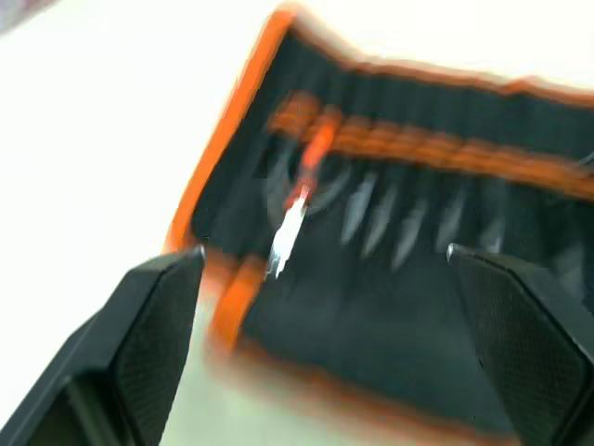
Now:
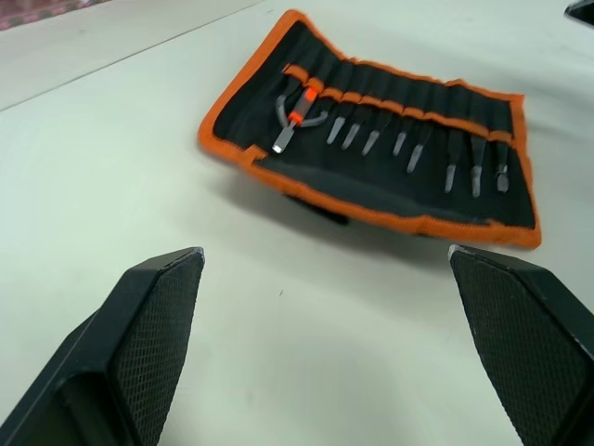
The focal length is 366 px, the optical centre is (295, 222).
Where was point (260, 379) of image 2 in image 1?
out of view
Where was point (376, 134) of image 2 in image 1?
[413, 214]
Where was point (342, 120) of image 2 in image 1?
[362, 194]
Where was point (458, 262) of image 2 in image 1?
on the gripper
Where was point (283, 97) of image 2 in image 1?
[277, 168]
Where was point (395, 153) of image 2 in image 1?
[441, 249]
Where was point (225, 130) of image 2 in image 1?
[201, 240]
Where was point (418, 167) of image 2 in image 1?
hidden
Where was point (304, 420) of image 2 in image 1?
out of view
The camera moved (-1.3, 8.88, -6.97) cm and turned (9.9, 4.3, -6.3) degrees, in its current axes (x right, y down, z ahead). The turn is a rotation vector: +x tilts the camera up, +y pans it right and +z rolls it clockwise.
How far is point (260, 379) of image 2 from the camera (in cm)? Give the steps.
In image 1: out of view, so can't triangulate
Estimated depth: about 13.6 cm
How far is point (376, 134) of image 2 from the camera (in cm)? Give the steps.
In image 1: (413, 214)
Lens distortion: small
Without the rotation = (413, 214) rotated by (-9.9, -4.3, 6.3) degrees = (381, 289)
Parallax in y = 289 - 134 = 155 px
Pixels from centre = 289 - 222 = 67 px
Depth = (focal length * move down - pixels from centre * move ahead) / parallax = (366 * 8.88 - 67 * (-6.97)) / 155 = (3250.08 - (-466.99)) / 155 = 3717.07 / 155 = 24.0 cm
